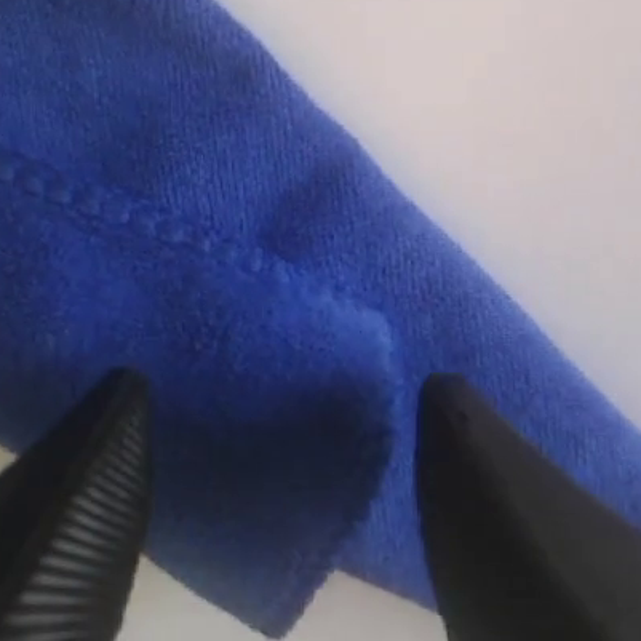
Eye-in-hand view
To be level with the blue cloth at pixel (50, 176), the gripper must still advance 0.022 meters.
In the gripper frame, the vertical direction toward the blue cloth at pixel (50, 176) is up.
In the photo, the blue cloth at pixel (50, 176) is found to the left of the gripper.
